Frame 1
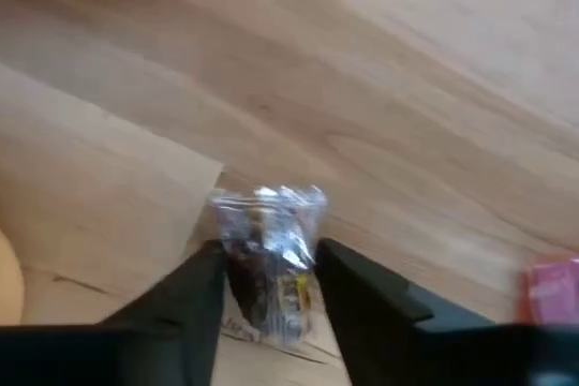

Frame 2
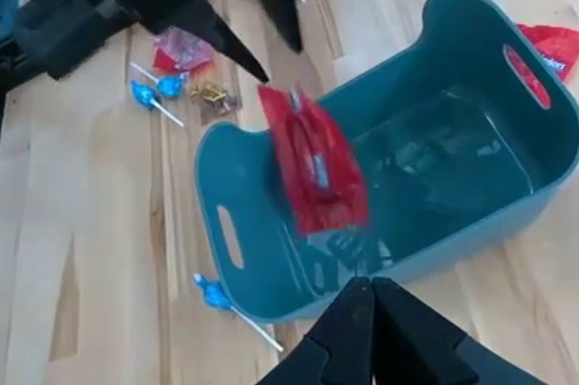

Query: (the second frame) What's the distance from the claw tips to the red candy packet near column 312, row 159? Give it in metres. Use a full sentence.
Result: The gap between the jaw tips and the red candy packet near column 312, row 159 is about 0.213 m.
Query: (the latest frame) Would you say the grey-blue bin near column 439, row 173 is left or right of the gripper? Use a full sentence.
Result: With respect to the fingers, the grey-blue bin near column 439, row 173 is located on the right.
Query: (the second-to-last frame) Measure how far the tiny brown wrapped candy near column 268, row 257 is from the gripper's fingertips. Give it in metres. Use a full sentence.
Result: Distance from the claw tips to the tiny brown wrapped candy near column 268, row 257 is estimated at 0.014 m.
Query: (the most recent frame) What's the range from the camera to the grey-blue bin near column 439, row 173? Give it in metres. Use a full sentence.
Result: In camera coordinates, the grey-blue bin near column 439, row 173 has a depth of 0.317 m.
